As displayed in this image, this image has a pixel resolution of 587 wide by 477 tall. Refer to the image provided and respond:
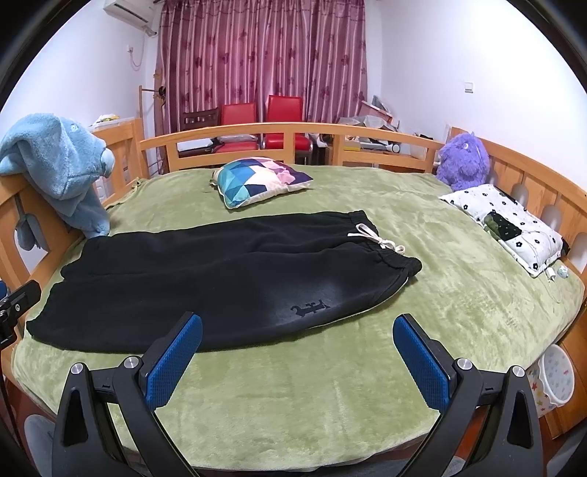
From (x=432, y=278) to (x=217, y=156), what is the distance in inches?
44.81

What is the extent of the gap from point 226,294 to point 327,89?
8.299 ft

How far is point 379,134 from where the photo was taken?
111.8 centimetres

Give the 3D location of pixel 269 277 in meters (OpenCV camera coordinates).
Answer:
(-0.057, 0.054, 0.440)

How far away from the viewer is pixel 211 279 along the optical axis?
16.66 inches

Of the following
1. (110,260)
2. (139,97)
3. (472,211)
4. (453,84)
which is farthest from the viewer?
(139,97)

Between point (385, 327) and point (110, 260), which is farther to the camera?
point (110, 260)

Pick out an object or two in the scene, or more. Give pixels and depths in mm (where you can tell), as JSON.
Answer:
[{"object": "polka-dot pillow", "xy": [516, 221]}, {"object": "small printed logo", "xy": [310, 307], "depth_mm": 406}]

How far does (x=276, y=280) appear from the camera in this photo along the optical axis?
438 millimetres

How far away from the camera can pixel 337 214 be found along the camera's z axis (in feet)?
2.19

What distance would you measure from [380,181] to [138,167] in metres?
1.35

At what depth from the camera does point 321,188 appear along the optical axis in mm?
933

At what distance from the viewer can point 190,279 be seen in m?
0.42

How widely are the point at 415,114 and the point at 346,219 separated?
5.825ft

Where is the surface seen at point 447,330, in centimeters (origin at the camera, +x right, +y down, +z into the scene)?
(29.0, 15.6, 35.0)

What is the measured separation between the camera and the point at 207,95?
73.64 inches

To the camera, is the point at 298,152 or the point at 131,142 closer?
the point at 131,142

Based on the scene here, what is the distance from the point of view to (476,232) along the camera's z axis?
0.69 metres
